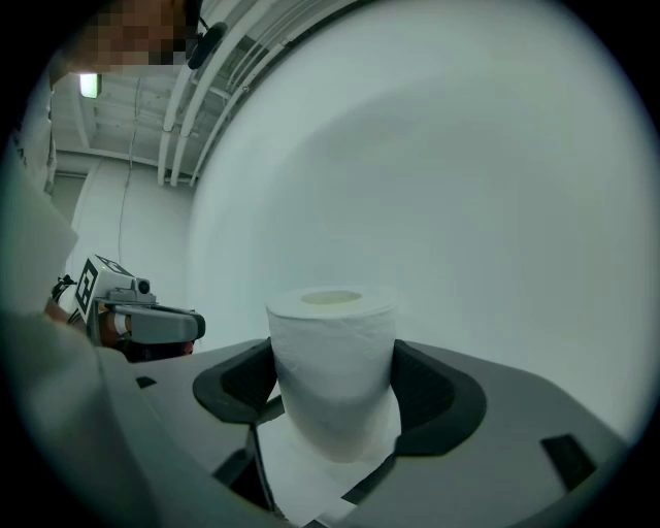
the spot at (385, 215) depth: 16.2 centimetres
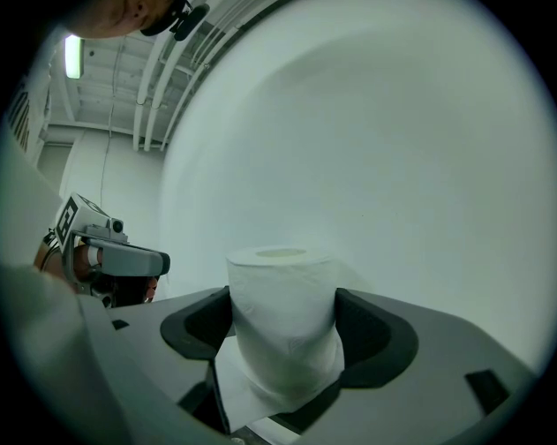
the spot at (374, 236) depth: 10.8 centimetres
